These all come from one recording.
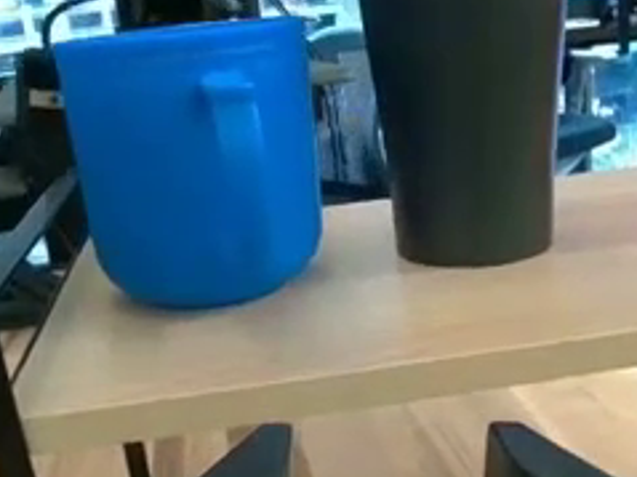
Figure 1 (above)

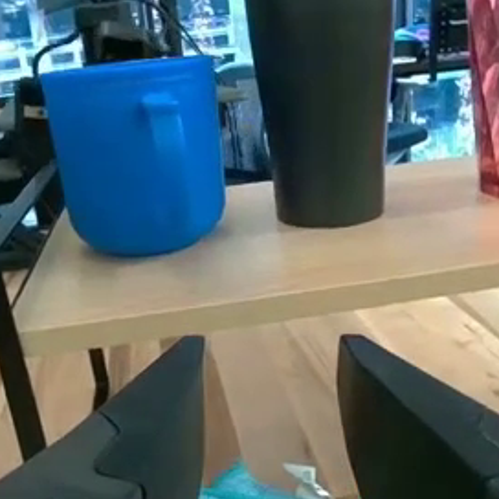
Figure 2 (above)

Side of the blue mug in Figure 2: left.
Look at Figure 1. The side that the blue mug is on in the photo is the left.
